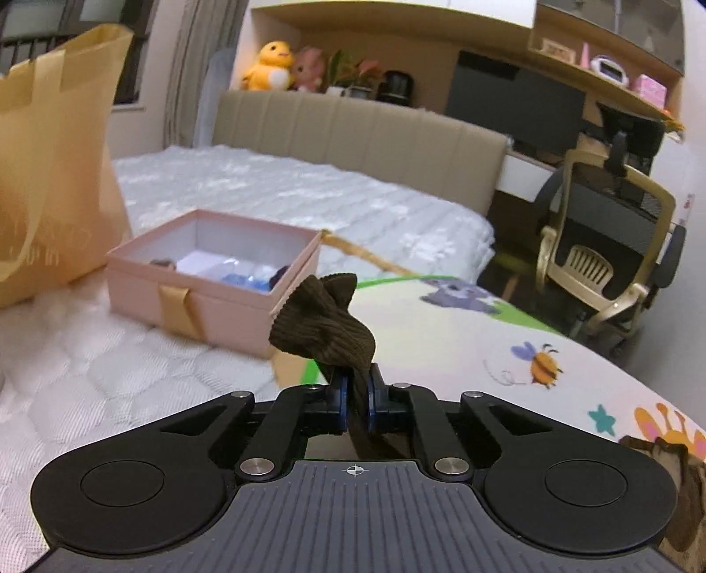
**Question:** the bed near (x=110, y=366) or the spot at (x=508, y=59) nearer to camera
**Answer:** the bed near (x=110, y=366)

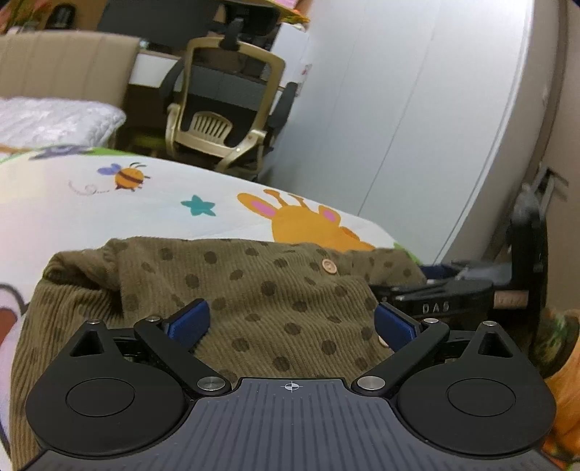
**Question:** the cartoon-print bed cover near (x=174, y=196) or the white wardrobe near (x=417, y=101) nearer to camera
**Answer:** the cartoon-print bed cover

